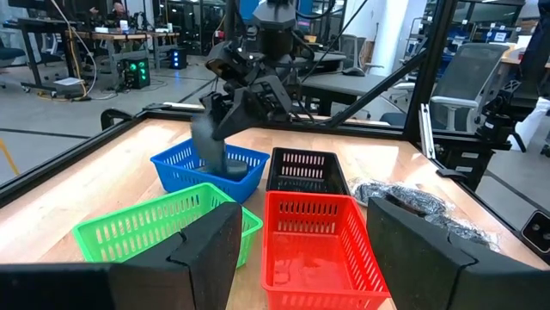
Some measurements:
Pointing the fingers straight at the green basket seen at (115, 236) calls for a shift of 181 millimeters to the left and 121 millimeters down.
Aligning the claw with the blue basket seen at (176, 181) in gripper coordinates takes 160 millimeters to the left and 117 millimeters down.
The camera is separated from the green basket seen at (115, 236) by 290 millimeters.
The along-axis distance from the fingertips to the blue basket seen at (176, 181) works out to 276 millimeters.
